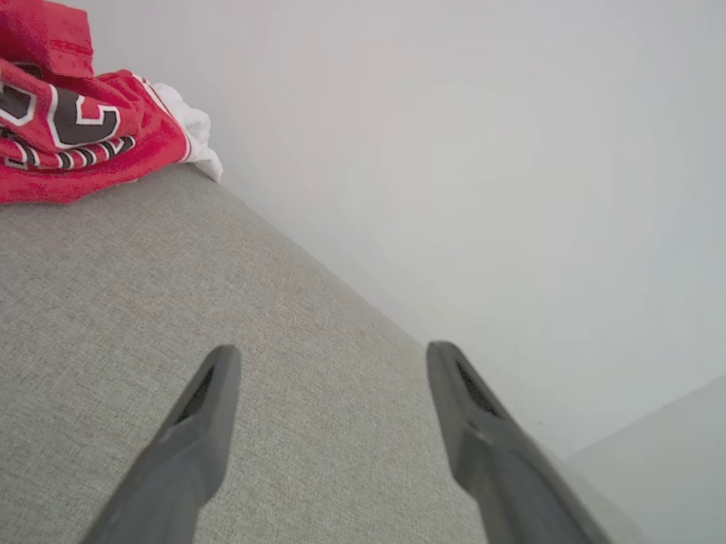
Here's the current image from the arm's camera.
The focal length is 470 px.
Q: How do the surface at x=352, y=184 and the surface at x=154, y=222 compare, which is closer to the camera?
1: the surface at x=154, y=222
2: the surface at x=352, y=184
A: 1: the surface at x=154, y=222
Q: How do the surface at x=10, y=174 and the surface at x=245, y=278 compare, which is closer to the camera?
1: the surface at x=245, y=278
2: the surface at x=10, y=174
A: 2: the surface at x=10, y=174
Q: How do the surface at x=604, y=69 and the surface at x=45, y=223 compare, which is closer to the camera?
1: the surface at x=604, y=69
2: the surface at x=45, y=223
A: 2: the surface at x=45, y=223
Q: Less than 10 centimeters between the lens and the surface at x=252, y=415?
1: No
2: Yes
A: 1: No
